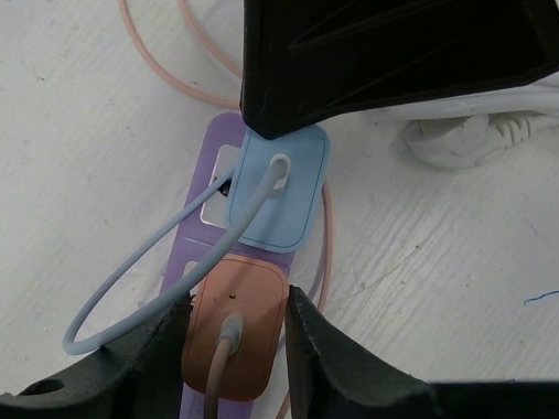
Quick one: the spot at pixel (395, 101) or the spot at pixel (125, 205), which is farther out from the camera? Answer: The spot at pixel (125, 205)
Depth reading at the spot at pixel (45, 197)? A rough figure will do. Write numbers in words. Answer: Twenty centimetres
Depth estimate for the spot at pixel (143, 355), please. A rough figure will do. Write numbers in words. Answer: Nine centimetres
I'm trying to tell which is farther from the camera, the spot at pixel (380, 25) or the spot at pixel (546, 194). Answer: The spot at pixel (546, 194)
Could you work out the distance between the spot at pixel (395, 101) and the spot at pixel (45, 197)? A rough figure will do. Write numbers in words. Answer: Seventeen centimetres
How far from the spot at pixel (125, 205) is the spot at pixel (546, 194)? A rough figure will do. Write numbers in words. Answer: Twenty centimetres
